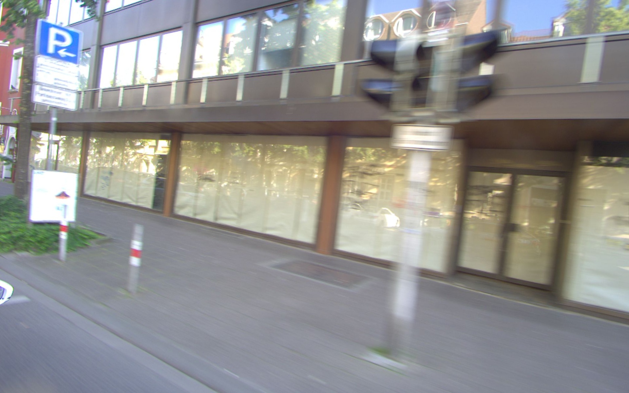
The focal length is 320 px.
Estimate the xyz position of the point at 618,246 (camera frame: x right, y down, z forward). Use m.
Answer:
(4.80, 0.63, 5.14)

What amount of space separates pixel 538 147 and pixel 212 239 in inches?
290

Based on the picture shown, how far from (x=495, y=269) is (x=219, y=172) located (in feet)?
25.1

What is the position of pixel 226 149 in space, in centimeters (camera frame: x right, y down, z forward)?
(-266, -160, 960)

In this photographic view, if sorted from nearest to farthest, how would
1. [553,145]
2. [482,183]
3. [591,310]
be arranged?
[591,310], [553,145], [482,183]

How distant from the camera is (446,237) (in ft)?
21.1

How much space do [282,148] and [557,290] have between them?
263 inches

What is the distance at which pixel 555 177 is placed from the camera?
6.37 meters

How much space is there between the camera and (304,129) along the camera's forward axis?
25.5 ft

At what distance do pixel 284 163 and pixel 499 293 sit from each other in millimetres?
5553

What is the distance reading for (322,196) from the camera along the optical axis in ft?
25.6

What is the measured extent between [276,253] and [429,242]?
10.6ft

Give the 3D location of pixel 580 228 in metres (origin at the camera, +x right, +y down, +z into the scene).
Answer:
(4.40, 0.37, 5.37)

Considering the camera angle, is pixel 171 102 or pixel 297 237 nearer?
pixel 297 237

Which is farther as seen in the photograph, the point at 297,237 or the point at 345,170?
the point at 297,237

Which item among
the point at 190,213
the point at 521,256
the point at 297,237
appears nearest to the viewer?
the point at 521,256

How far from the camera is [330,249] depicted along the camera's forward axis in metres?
7.67

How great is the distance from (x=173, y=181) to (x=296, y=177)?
4.89 meters

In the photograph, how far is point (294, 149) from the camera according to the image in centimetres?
834

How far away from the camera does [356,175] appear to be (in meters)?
7.43

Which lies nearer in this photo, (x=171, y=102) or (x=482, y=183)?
(x=482, y=183)

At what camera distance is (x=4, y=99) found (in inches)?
729

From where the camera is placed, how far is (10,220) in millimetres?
6160
